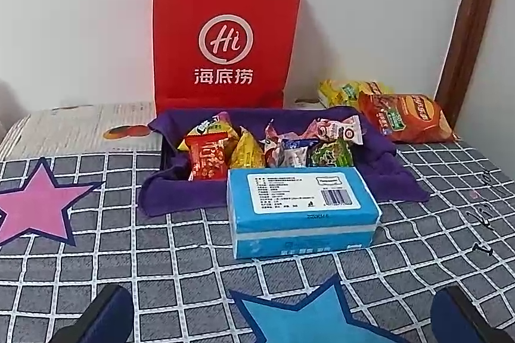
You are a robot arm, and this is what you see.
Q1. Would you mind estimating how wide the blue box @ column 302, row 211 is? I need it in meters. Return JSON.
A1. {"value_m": 0.099}

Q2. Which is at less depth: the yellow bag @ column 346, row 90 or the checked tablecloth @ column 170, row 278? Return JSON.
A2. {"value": "checked tablecloth"}

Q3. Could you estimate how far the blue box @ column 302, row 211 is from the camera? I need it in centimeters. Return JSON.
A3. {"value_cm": 36.7}

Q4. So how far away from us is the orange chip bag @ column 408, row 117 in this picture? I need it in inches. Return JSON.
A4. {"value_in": 25.0}

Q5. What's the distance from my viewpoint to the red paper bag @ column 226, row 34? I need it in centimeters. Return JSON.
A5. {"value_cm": 52.8}

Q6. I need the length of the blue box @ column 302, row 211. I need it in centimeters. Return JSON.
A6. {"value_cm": 15.9}

